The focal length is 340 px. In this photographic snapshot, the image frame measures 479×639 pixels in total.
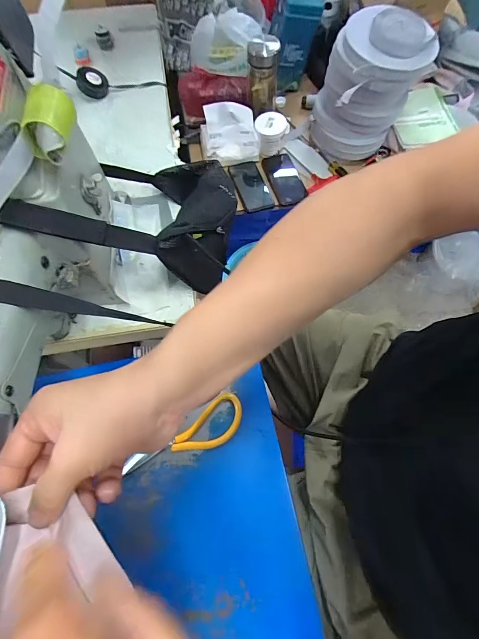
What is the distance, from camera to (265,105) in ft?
2.683

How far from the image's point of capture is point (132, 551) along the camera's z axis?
0.411 metres

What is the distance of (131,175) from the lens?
1.581 feet

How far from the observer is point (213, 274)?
0.451m

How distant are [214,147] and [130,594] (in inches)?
33.30

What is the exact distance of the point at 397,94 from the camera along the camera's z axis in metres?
0.698

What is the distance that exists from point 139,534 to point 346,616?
0.264 m

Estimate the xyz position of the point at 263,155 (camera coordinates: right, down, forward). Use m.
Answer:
(0.061, -0.420, 0.848)

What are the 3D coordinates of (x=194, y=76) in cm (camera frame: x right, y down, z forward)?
(-11.4, -60.7, 81.5)

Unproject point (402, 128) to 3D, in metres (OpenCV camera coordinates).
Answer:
(0.403, -0.474, 0.829)

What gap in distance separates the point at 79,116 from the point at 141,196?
187 mm

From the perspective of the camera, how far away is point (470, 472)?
0.237 meters

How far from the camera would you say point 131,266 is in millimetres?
464

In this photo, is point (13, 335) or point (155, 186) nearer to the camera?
point (13, 335)

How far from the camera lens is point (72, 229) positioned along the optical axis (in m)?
0.329

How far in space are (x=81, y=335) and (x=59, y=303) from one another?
130 millimetres

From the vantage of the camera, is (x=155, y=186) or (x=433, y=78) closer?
(x=155, y=186)

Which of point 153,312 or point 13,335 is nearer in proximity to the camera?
point 13,335

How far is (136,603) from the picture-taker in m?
0.163

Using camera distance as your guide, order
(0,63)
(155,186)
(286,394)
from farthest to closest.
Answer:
(286,394), (155,186), (0,63)

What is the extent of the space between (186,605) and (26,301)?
0.386 m

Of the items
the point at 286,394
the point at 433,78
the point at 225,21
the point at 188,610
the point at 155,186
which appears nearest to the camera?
the point at 188,610

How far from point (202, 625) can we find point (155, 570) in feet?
0.251
